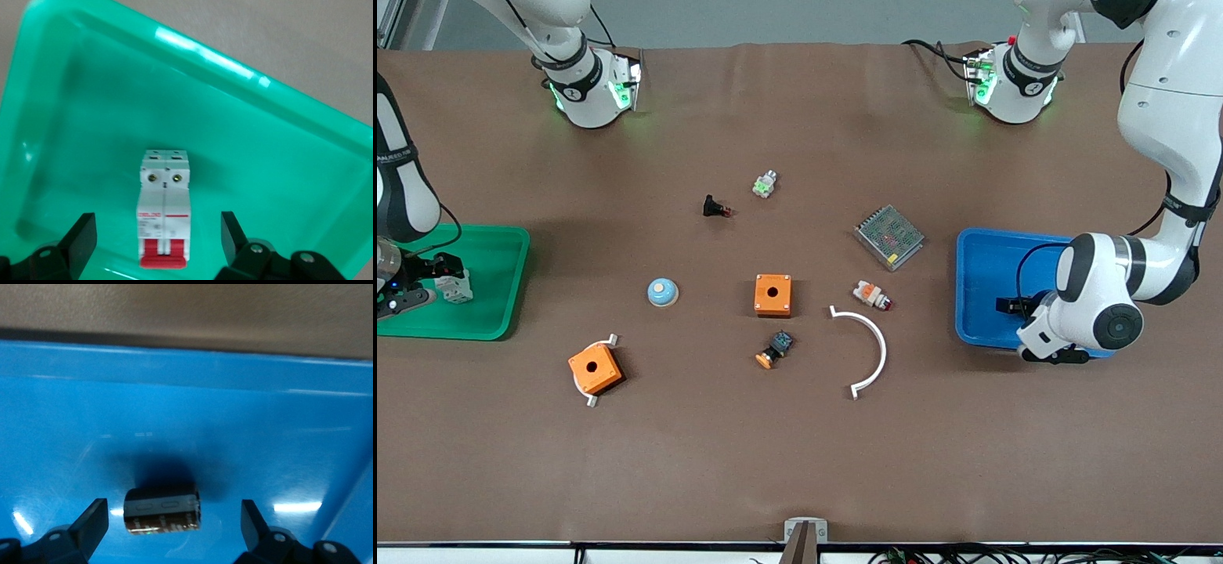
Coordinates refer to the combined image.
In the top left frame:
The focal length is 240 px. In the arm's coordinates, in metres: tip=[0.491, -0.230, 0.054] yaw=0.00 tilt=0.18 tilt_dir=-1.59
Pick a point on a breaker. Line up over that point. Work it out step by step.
Breaker: at (164, 208)
Spot straight below the gripper: (158, 218)
Error right in the image ≈ 0.004 m
Error up in the image ≈ 0.010 m
Image right, in the arm's axes = (cos(yaw), sin(yaw)) = (cos(0.00), sin(0.00)) = (1.000, 0.000)
Image up, in the arm's axes = (-sin(yaw), cos(yaw)) = (0.000, 1.000)
Move = error right * image right + error up * image up = 0.004 * (1.000, 0.000) + 0.010 * (0.000, 1.000) = (0.004, 0.010) m
Goal = tip + move = (0.491, -0.230) + (0.004, 0.010) = (0.495, -0.220) m
Distance to move = sqrt(0.004^2 + 0.010^2) = 0.011 m
Lined up to begin with (within 0.02 m)? 0.011 < 0.02, so yes
